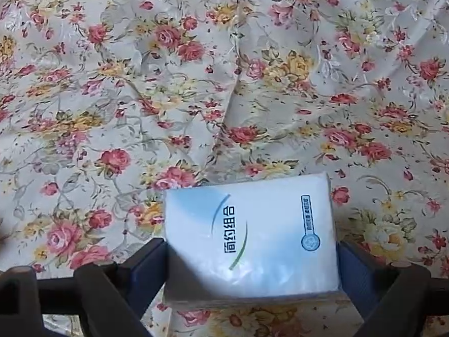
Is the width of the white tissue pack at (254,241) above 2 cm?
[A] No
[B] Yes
[B]
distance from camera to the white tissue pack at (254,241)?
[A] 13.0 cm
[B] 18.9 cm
[A]
